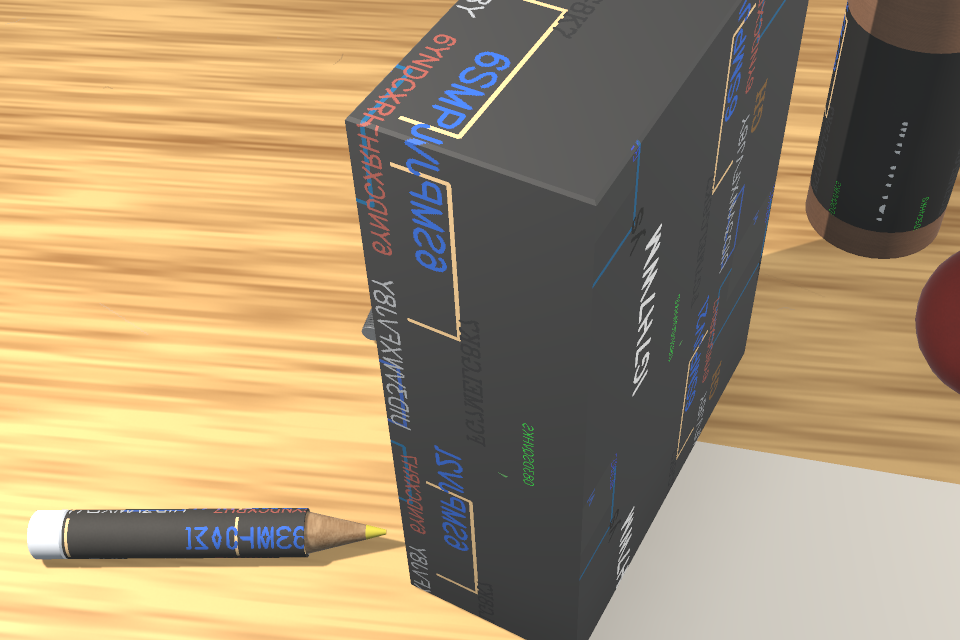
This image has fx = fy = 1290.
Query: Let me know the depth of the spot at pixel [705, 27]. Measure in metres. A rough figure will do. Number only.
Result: 0.30
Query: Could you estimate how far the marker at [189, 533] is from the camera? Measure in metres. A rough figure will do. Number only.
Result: 0.43
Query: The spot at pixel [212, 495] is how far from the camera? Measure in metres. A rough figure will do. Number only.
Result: 0.46
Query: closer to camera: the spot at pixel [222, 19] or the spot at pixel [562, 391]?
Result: spot at pixel [562, 391]
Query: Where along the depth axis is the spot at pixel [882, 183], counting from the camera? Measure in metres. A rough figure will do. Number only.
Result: 0.50
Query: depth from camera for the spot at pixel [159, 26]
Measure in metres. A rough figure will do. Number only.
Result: 0.66
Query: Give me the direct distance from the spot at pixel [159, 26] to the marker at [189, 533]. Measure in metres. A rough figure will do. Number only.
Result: 0.32
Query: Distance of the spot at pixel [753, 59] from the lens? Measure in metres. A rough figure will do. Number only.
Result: 0.34
